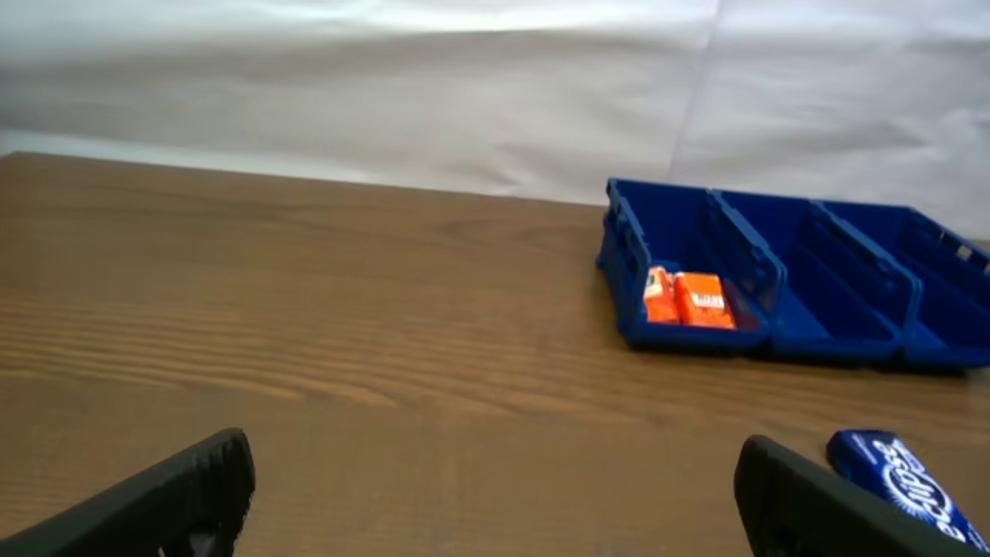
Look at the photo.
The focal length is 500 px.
**Question:** In this wrist-cam shot, is the blue pack on the left or the right side of the fingers? Return JSON.
**Answer:** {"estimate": "right"}

